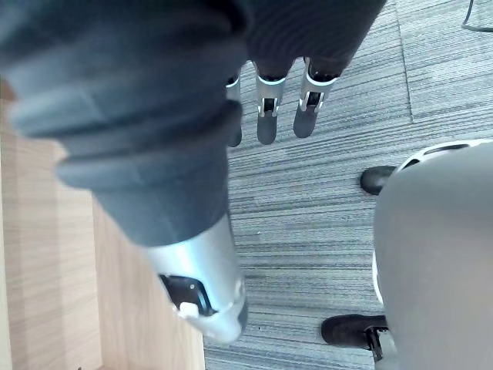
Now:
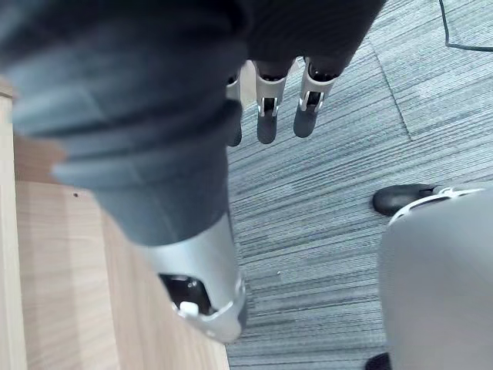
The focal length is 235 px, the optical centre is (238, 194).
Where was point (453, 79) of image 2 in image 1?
[468, 65]
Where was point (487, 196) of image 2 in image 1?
moved
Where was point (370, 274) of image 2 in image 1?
[342, 245]
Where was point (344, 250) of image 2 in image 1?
[324, 220]
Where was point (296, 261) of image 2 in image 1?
[277, 224]
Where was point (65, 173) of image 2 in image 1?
on the gripper
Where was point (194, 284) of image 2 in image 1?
on the gripper
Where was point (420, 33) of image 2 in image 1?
[448, 9]
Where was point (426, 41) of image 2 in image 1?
[452, 19]
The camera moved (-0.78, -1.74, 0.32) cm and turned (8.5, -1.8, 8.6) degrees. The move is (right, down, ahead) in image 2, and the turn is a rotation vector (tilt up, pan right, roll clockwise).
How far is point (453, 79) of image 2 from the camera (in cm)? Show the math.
In image 1: (468, 65)
Lens distortion: too large to triangulate
Depth: about 49.8 cm
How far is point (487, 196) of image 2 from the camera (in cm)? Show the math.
In image 1: it moved, so can't triangulate
Depth: about 8.5 cm
